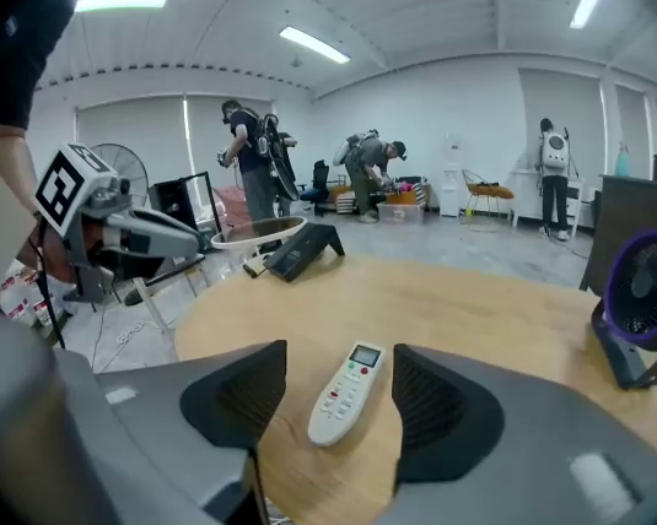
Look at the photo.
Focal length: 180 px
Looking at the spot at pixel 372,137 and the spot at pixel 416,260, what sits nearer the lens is the spot at pixel 416,260.
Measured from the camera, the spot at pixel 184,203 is 7 feet away.
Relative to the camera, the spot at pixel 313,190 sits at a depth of 12 feet.
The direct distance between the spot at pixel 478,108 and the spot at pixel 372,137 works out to 6 feet.
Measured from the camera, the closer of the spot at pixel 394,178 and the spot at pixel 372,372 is the spot at pixel 372,372.
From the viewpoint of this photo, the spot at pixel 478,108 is 6 feet away.
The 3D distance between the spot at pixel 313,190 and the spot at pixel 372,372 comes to 12 feet.
